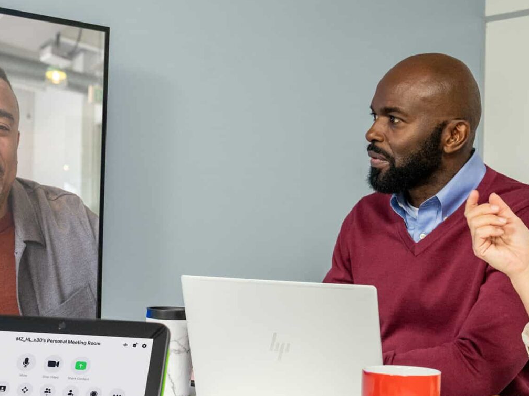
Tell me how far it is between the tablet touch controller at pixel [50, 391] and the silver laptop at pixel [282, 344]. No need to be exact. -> About 39 centimeters
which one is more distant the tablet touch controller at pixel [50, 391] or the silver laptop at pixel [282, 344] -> The silver laptop
